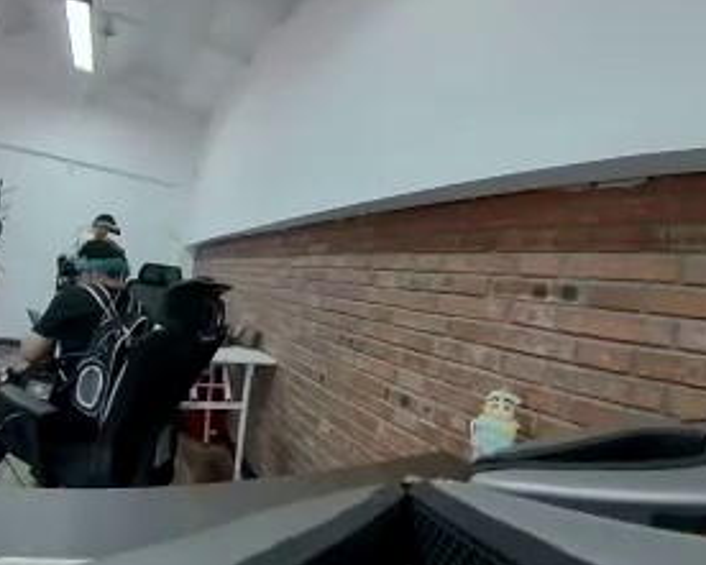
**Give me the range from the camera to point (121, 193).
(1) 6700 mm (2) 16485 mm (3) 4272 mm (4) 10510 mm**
(3) 4272 mm

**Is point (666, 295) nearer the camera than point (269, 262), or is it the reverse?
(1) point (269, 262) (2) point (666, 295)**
(2) point (666, 295)

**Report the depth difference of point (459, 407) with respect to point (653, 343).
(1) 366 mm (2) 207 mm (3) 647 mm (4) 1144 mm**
(1) 366 mm

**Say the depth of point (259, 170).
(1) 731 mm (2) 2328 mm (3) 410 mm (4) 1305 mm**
(2) 2328 mm

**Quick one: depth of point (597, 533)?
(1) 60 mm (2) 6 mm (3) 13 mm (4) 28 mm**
(1) 60 mm

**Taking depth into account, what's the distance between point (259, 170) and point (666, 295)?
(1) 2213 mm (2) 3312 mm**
(1) 2213 mm

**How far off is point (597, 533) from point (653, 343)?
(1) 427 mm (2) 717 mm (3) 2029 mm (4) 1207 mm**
(2) 717 mm

